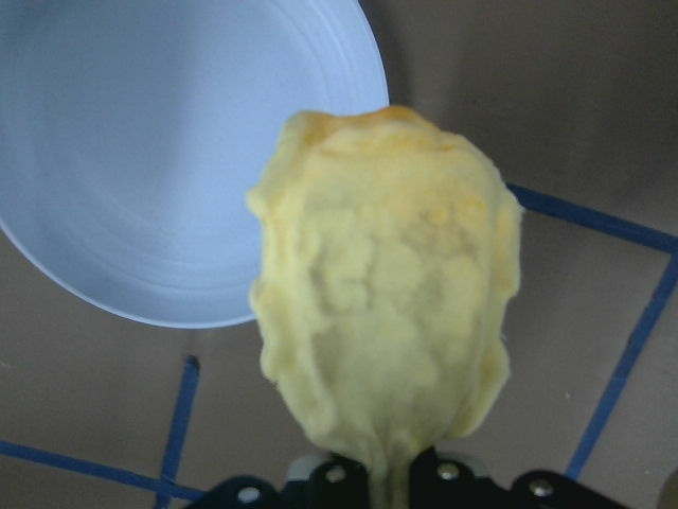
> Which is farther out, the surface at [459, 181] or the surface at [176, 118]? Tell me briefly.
The surface at [176, 118], I'd say.
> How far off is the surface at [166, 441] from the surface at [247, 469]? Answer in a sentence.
I get 5.2 cm.
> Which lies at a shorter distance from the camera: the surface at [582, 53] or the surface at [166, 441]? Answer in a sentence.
The surface at [582, 53] is nearer.
